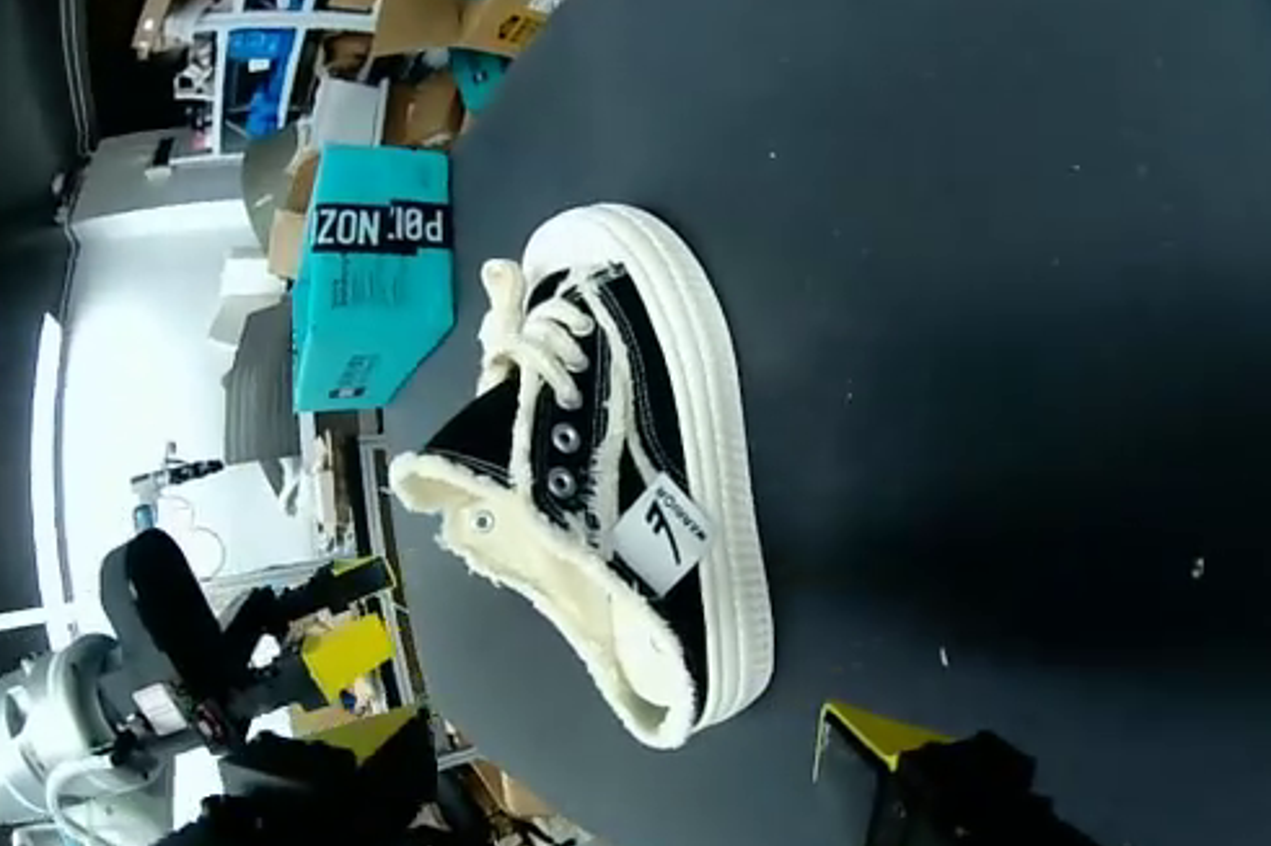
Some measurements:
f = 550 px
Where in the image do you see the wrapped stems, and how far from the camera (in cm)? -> I'd need a view that shows the wrapped stems, and this one doesn't.
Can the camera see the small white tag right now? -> yes
